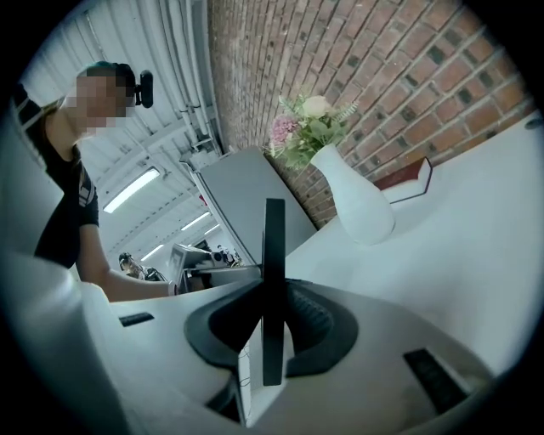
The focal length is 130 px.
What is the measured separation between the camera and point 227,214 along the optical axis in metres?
0.817

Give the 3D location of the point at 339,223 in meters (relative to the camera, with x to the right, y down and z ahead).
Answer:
(0.260, 0.046, 0.453)

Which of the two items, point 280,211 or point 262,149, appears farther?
point 262,149

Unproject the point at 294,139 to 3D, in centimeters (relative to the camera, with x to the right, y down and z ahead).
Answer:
(3.8, -11.9, 19.2)

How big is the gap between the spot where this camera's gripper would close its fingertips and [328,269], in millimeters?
199

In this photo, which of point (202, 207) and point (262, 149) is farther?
point (202, 207)

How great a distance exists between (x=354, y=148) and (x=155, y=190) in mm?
3491

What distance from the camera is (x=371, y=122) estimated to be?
1.020 feet

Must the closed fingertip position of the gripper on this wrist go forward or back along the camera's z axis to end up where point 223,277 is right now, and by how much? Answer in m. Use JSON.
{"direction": "forward", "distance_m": 0.051}

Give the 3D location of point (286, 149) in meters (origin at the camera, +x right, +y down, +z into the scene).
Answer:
(0.027, -0.112, 0.212)

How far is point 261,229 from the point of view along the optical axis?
841 millimetres

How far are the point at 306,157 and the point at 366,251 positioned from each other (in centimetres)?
22.2

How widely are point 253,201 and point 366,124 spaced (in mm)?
745

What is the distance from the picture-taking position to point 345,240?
30.7 centimetres

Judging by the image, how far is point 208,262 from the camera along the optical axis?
0.223 m

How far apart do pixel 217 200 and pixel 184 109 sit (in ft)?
4.302

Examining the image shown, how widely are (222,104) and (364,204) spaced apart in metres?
1.726

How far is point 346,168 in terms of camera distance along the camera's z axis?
0.207 meters

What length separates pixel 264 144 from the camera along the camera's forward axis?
3.235 ft

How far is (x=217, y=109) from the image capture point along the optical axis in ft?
4.499

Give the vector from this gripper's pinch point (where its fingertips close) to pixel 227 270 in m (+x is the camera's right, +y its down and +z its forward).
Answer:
(-0.053, 0.027, 0.053)

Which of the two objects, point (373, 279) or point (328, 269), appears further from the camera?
point (328, 269)

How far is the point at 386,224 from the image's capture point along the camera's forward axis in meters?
0.176

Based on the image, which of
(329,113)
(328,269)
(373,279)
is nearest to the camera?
(373,279)

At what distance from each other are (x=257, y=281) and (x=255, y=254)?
2.429ft

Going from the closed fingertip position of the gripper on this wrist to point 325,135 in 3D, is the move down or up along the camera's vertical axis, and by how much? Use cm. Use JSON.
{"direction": "up", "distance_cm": 18.5}

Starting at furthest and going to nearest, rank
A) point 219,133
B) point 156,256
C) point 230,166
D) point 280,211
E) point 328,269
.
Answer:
point 156,256, point 219,133, point 230,166, point 328,269, point 280,211
